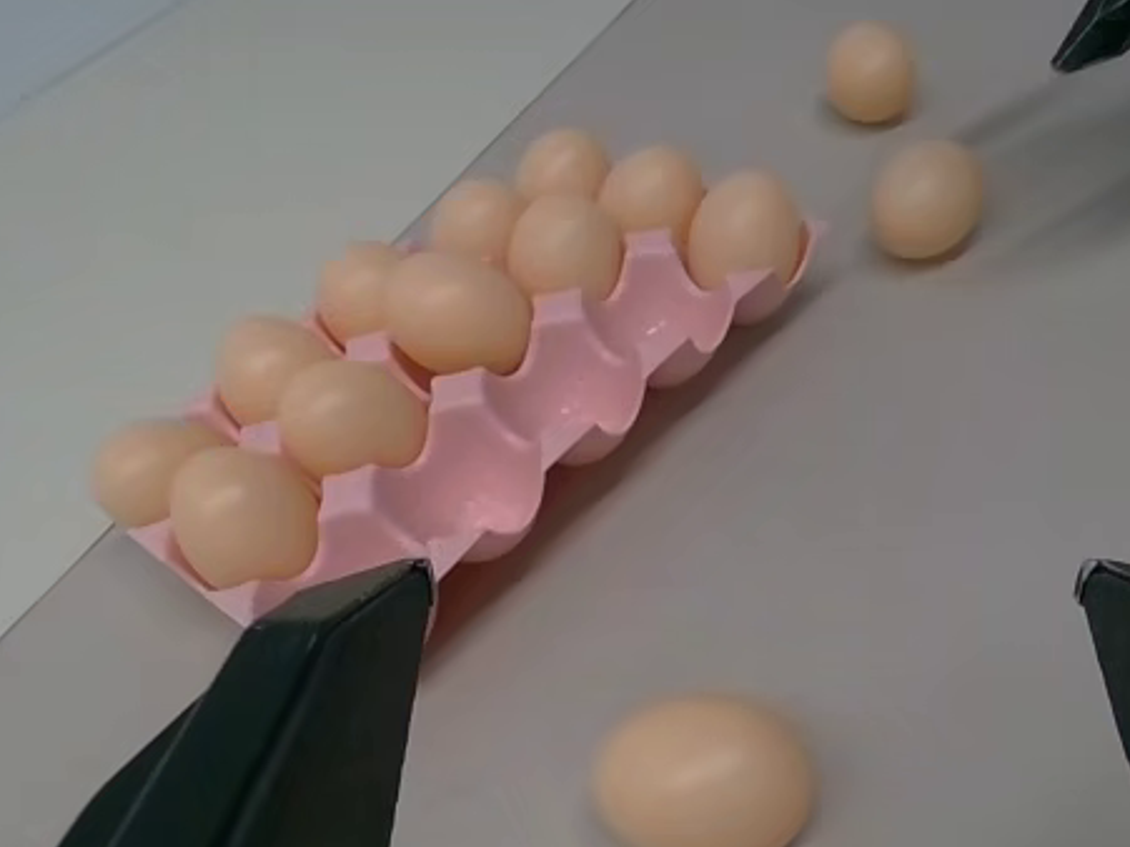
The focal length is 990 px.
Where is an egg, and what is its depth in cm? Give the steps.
Pixel: (702, 780)
Opposite edges: (595, 784), (815, 784)
Size in the image = 815 - 595 = 220 px
Physical size ~ 4.9 cm
Distance = focal length * physical size / size in the image = 990 * 4.9 / 220 = 22.1 cm
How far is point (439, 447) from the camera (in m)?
0.301
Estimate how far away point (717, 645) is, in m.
0.266
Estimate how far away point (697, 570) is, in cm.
28.6
